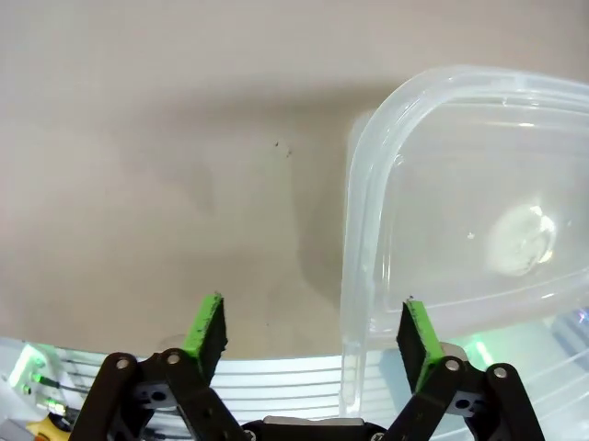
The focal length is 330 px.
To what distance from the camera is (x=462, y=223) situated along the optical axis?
22.0 centimetres

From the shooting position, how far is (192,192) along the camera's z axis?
0.19m

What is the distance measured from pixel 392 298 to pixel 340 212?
79 mm

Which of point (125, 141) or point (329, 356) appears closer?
point (125, 141)

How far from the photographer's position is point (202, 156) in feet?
0.60

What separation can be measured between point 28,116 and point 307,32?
0.18m

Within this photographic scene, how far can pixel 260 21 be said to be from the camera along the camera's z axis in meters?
0.17

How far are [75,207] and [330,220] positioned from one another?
16.2 cm

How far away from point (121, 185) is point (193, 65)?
0.08 meters

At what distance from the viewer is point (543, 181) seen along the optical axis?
0.21 m

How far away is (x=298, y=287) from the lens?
8.87 inches

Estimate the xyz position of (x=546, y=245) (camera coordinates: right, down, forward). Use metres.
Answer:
(0.237, 0.017, 0.240)

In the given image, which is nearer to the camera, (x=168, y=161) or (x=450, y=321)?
(x=168, y=161)

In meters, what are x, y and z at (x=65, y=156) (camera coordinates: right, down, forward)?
(-0.130, -0.042, 0.163)

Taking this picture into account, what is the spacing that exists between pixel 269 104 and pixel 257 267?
102 mm

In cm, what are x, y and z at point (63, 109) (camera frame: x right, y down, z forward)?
(-13.0, -6.8, 15.4)

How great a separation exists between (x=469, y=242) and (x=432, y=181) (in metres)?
0.06

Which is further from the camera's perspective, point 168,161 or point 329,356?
point 329,356

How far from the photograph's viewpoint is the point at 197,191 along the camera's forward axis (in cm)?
18.9

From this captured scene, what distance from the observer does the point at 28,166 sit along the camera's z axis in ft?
0.52

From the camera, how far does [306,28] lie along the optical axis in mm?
175
